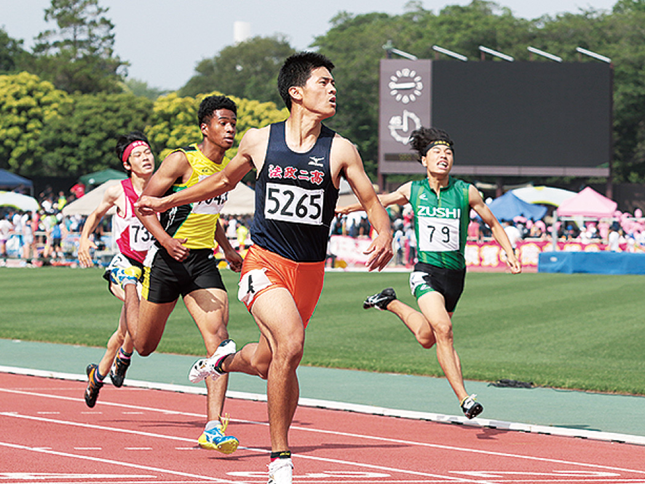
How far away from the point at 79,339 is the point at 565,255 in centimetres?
2364

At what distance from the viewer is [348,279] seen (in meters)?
31.4

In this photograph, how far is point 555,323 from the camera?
1876 centimetres

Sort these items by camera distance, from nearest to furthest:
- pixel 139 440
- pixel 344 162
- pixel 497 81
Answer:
pixel 344 162, pixel 139 440, pixel 497 81

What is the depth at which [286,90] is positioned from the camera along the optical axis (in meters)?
6.27

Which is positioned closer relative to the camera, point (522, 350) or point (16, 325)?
point (522, 350)

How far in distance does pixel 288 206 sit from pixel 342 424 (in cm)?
328

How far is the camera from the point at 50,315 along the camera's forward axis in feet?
65.9

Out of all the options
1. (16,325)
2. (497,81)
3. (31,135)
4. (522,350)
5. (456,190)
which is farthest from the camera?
(31,135)

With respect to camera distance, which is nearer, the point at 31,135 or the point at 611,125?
the point at 611,125

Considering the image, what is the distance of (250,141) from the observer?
241 inches

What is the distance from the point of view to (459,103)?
55292 millimetres

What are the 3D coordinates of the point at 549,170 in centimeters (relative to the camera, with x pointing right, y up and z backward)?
(1172, 372, -5565)

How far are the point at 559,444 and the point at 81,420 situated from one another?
3736 mm

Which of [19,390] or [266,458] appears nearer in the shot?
[266,458]

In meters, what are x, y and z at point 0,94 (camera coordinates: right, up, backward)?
(-22.82, 10.47, -76.09)

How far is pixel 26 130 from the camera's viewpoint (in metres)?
76.8

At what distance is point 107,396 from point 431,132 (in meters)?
3.98

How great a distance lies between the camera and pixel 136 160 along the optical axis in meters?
9.16

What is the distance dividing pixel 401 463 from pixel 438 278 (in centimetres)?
244

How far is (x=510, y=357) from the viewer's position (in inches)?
569

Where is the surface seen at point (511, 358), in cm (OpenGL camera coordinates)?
(251, -154, -1430)

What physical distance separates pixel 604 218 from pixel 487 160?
54.1ft
